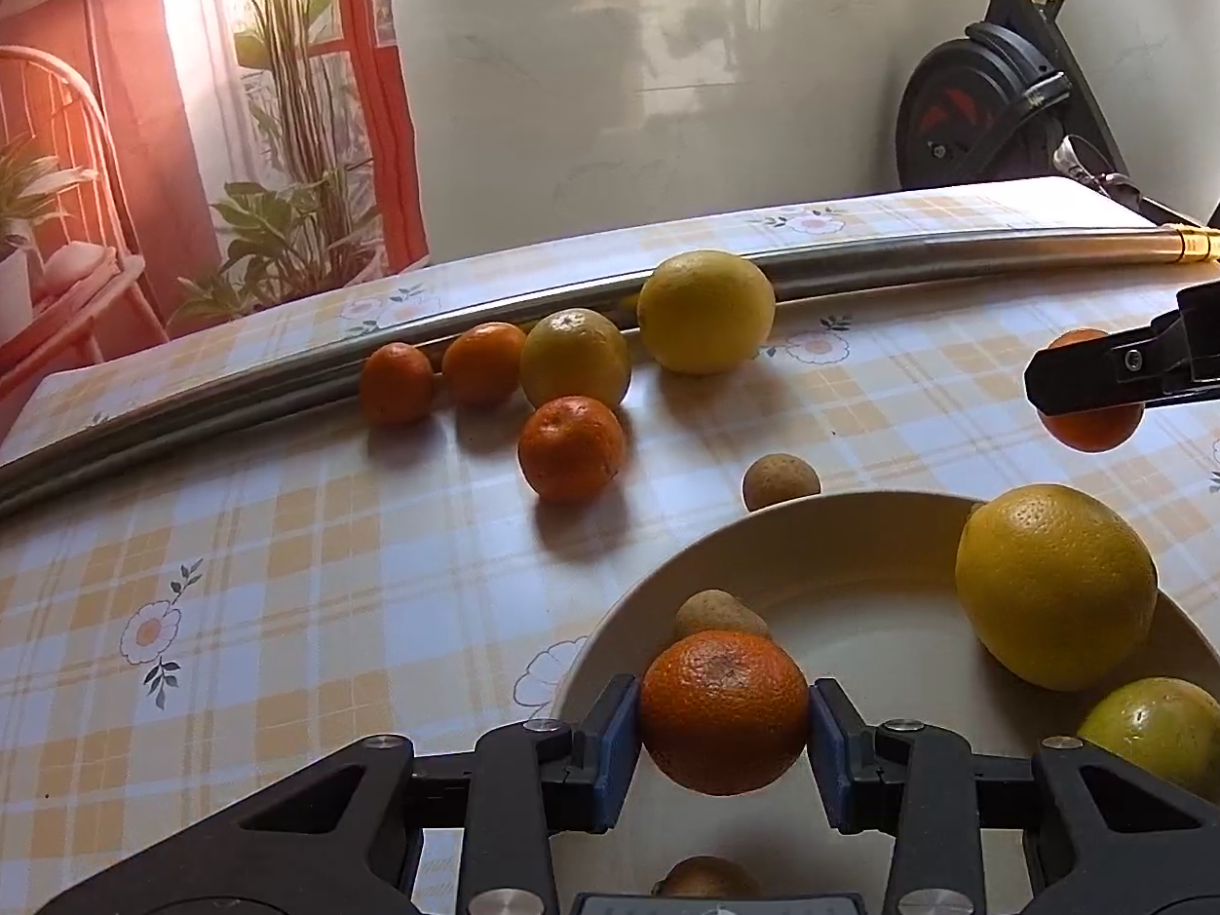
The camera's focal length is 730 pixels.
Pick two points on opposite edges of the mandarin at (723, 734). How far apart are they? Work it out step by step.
True span ≈ 3.3 cm
Edges: (723, 630), (723, 794)
Span in pixels = 794 − 630 = 164 px
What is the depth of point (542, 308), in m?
0.327
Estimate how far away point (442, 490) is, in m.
0.273
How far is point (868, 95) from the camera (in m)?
1.396
